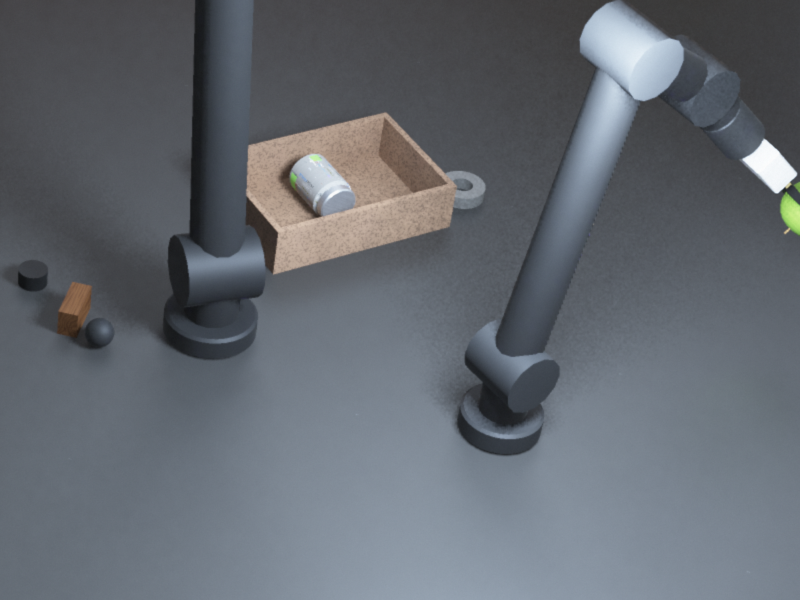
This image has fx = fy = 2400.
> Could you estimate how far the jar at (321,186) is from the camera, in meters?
~3.48 m
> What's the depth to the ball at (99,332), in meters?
~3.20 m
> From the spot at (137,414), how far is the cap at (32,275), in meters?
~0.29 m
